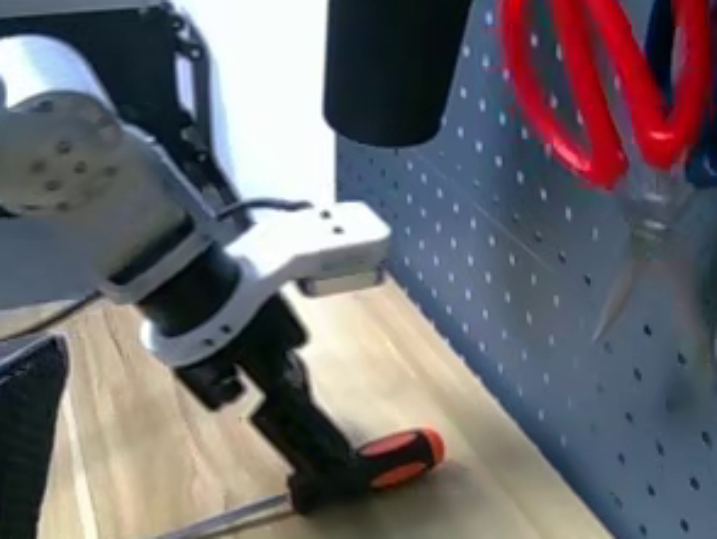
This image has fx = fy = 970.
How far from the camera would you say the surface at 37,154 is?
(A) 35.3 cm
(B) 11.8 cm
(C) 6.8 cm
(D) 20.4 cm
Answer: A
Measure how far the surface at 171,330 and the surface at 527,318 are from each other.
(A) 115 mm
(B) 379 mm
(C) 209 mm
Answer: C
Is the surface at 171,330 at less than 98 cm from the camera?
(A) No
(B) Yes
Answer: B
